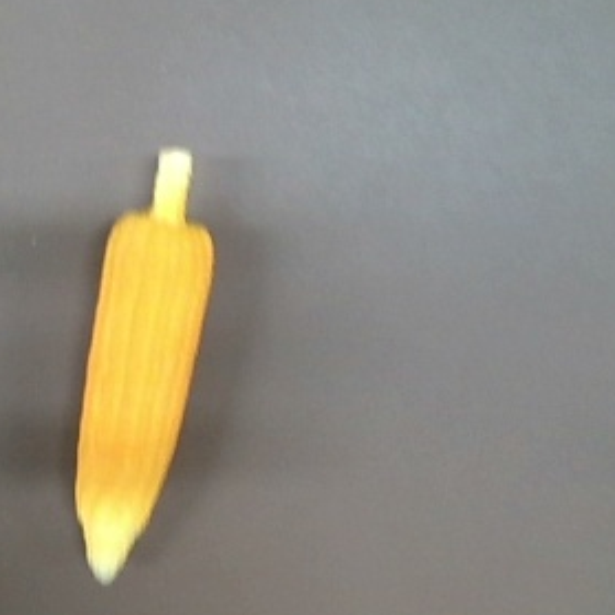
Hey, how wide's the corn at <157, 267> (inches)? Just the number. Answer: 1.8
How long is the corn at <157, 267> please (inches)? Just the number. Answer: 8.4
